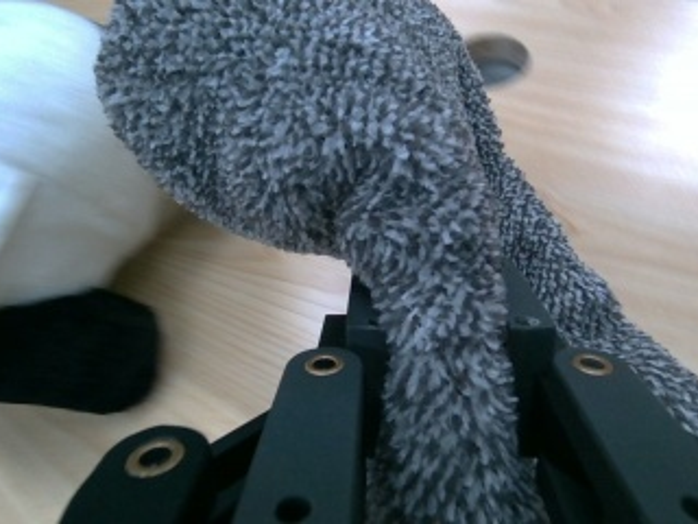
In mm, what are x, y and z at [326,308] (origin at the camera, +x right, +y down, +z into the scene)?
(-10, 21, 212)

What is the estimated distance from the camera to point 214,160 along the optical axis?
0.089 meters

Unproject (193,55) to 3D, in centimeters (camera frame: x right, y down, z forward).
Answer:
(-2.7, -3.7, 8.7)

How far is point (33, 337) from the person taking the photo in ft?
0.675

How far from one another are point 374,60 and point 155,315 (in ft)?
0.625

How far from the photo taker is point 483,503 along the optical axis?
6.7 centimetres

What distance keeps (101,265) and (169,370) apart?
2.39 inches

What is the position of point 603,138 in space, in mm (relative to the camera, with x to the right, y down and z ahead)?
(124, -60, 221)

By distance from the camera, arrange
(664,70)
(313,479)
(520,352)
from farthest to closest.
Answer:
(664,70) > (520,352) > (313,479)

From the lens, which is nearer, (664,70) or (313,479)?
(313,479)

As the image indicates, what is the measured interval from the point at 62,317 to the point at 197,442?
182 mm

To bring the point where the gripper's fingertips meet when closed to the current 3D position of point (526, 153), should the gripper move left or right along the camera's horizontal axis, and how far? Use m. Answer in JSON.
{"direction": "right", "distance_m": 0.069}

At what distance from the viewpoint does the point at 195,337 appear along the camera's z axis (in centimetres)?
22.2

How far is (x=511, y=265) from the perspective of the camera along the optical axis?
0.096 m

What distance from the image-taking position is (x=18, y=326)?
20.5cm

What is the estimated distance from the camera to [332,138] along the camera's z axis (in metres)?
0.081

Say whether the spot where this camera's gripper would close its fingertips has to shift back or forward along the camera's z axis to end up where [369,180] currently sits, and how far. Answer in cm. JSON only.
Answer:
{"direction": "back", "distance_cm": 3.1}

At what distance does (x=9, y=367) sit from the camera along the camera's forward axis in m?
0.202

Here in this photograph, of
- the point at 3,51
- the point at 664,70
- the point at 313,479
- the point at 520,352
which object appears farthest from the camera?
the point at 664,70

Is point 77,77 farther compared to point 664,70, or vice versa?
point 664,70

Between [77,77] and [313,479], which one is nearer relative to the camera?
[313,479]

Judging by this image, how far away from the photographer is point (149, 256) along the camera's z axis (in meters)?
0.257

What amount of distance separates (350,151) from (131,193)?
0.579ft

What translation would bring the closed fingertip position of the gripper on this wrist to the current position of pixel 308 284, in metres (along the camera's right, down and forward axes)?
(-0.037, 0.002, 0.110)

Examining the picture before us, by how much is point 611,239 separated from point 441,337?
0.157 m

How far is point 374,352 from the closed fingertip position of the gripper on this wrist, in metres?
0.036

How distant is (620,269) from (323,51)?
0.524ft
